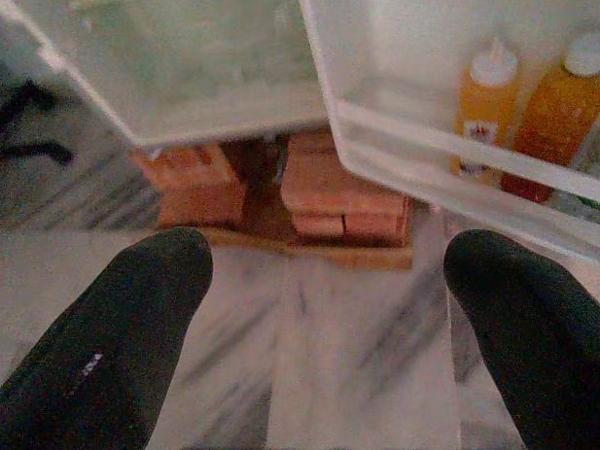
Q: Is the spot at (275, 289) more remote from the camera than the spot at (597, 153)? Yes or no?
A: Yes.
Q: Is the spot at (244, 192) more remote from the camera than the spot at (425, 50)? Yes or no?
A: Yes.
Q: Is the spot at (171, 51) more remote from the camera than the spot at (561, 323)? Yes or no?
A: Yes.
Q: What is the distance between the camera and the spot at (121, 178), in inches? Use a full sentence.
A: The estimated depth of the spot at (121, 178) from the camera is 41.6 inches.
